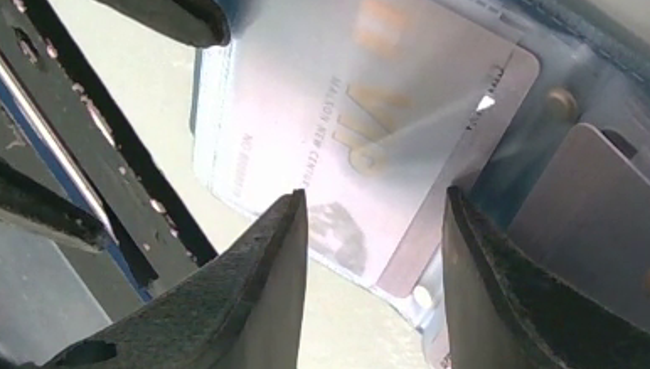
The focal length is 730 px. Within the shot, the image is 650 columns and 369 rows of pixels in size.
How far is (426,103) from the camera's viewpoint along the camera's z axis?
12.9cm

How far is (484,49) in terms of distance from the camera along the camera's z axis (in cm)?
11.5

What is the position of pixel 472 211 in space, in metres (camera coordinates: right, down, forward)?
(0.026, 0.005, 0.128)

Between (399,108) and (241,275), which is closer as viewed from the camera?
(241,275)

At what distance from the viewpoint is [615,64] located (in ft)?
0.35

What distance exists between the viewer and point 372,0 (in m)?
0.12

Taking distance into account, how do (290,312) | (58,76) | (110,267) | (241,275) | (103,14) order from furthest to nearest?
(110,267)
(58,76)
(103,14)
(290,312)
(241,275)

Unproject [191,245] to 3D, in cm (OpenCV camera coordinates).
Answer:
(-4.6, 2.1, 26.0)

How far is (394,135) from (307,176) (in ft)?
0.10

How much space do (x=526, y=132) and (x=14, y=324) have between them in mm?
499

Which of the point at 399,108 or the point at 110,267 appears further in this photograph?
the point at 110,267

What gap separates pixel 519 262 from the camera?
0.340 feet

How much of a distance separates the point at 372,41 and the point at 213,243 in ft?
0.46

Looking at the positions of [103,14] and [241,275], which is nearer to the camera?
[241,275]

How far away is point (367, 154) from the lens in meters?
0.15

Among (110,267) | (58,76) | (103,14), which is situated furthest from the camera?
(110,267)

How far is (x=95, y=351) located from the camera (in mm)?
77

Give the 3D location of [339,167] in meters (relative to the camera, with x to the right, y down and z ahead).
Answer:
(0.003, -0.004, 0.155)

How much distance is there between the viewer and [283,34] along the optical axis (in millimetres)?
137

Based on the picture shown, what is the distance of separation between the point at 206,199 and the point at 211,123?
6.9 cm

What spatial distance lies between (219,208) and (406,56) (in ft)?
0.40

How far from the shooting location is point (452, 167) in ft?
0.45
